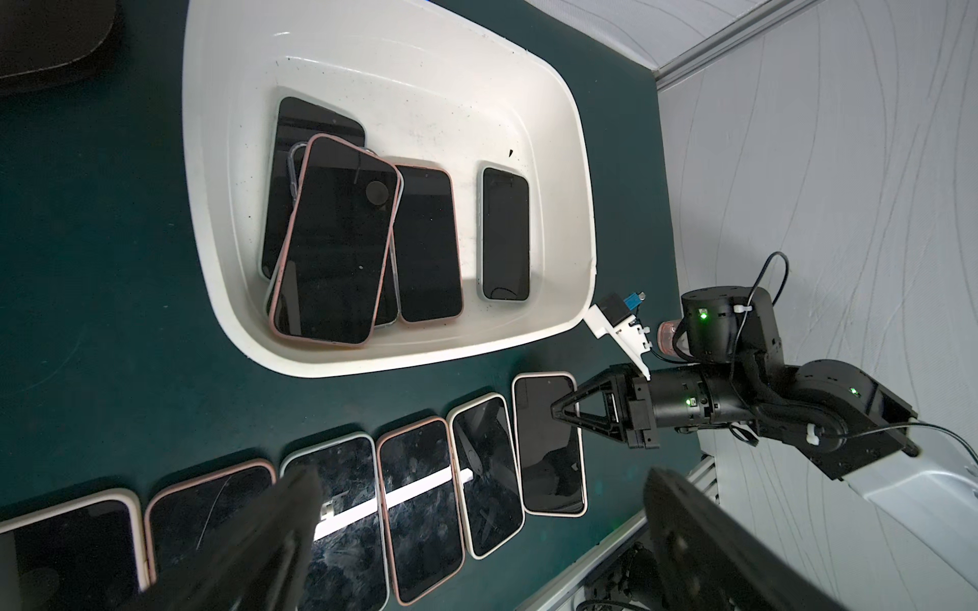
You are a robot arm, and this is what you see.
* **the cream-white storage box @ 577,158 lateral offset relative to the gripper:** right by 4.2 in
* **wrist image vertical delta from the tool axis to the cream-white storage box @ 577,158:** up by 1.7 in
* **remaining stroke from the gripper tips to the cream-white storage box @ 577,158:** 14.1 in
